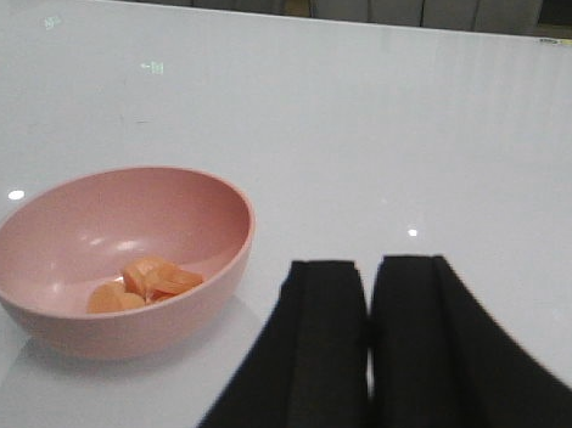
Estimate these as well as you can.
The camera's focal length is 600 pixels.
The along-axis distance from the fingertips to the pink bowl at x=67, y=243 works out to 8 inches.
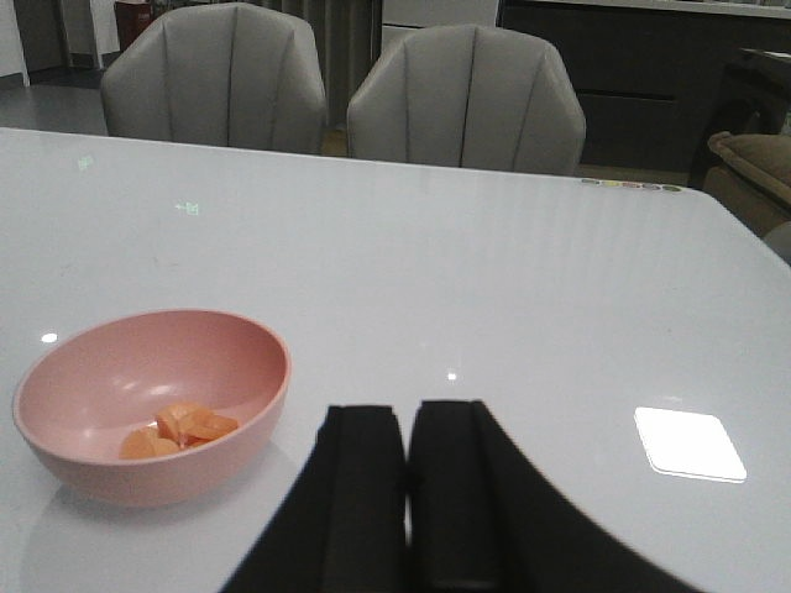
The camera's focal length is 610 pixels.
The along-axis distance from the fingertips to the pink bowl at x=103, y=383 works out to 8 inches.
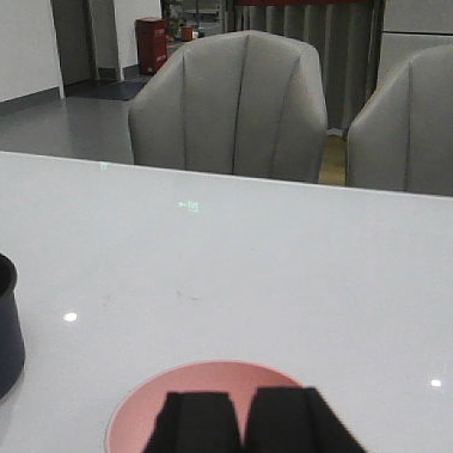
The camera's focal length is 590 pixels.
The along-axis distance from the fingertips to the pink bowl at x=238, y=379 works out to 10 inches.
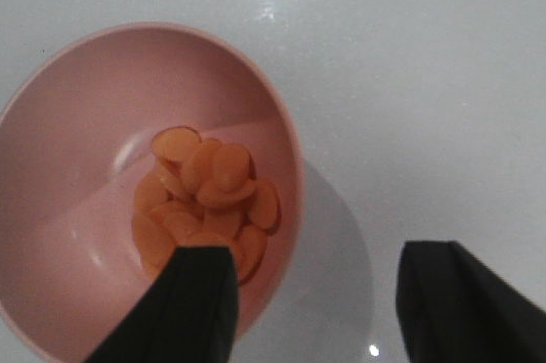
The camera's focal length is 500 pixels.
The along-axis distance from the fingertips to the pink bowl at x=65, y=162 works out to 4 inches.
